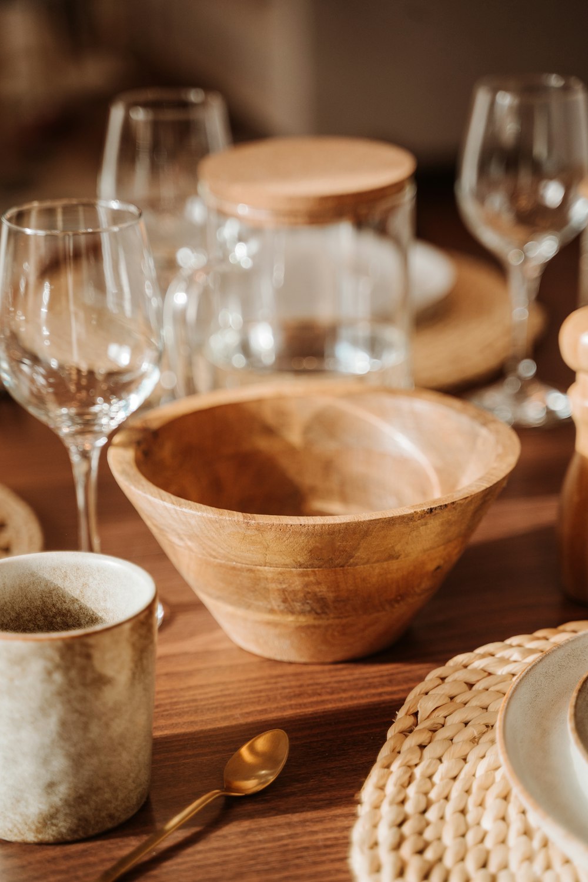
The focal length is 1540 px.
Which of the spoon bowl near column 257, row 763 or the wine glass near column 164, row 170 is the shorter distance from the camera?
the spoon bowl
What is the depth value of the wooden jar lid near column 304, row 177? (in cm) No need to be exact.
I'd estimate 87 cm.
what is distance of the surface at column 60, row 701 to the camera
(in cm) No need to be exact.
Maybe 60 cm.
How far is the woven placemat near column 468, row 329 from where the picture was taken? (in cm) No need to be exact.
Depth: 107 cm.
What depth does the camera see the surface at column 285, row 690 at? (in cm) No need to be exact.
I'd say 70 cm.
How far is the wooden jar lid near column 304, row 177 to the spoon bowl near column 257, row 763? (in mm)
approx 359 mm
